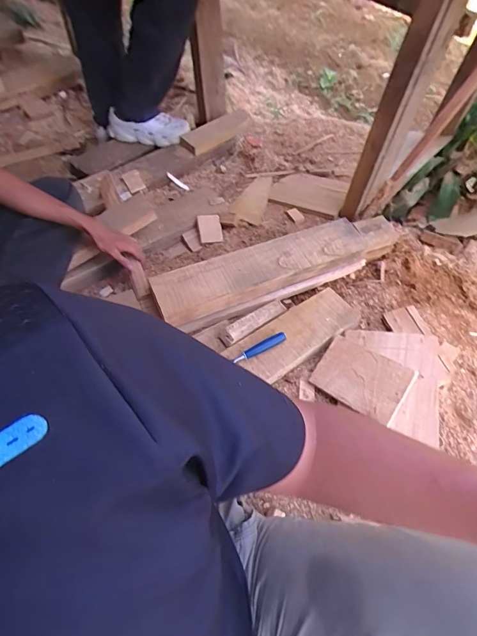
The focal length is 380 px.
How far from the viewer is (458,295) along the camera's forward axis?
106.8 cm

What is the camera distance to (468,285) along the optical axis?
106.1 centimetres

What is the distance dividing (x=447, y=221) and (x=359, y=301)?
2.226 ft

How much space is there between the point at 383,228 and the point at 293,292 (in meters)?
0.33

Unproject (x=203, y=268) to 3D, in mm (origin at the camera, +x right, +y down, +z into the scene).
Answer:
(-88, -123, 947)

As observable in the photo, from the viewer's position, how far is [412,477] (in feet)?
1.03

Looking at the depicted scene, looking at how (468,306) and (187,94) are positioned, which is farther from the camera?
(187,94)

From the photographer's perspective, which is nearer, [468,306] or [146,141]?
[468,306]

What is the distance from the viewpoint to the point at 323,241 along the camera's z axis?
1015 millimetres

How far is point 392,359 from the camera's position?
2.850 feet

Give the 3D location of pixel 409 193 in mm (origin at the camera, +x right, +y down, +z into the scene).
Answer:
(589, -428, 1313)

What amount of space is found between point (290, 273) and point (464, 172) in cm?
86.4

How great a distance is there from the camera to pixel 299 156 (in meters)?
1.46

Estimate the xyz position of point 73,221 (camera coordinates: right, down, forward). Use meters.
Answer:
(-0.393, -0.231, 0.908)

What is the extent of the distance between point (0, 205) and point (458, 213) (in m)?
1.47

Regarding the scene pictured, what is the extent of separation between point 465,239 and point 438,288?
29.5cm

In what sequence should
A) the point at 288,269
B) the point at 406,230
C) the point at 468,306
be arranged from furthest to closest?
the point at 406,230
the point at 468,306
the point at 288,269

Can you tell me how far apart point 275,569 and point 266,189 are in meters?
1.17

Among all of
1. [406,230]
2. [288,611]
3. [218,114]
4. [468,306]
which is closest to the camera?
[288,611]

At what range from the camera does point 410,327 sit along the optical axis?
92.5cm

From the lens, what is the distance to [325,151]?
1.45 metres

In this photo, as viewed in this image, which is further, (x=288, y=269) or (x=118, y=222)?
(x=118, y=222)

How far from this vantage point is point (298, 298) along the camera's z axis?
1.05 m
